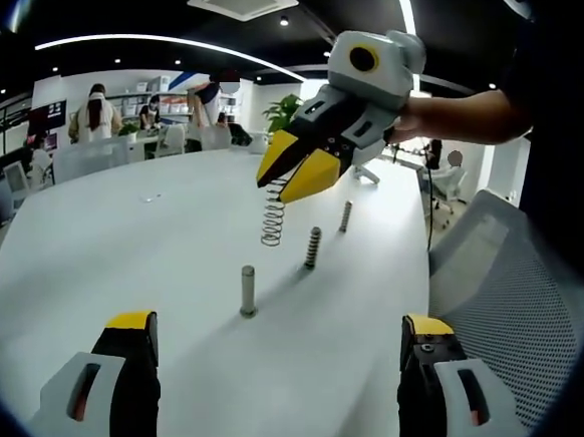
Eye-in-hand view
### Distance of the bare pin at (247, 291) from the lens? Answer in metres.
0.181 m

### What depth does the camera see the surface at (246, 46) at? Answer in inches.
145.3 in

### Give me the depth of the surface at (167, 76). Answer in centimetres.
348.6 cm

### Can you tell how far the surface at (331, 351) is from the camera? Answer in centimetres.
16.5 cm

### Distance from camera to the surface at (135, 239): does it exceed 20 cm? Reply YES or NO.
YES

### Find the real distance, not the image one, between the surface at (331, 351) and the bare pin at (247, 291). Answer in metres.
0.097 m

